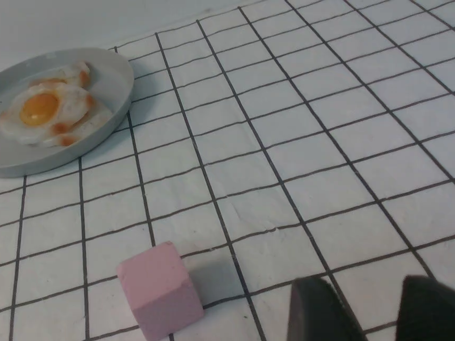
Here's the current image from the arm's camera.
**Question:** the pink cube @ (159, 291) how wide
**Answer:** About 3.5 centimetres

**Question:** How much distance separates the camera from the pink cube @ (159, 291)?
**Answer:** About 24.5 centimetres

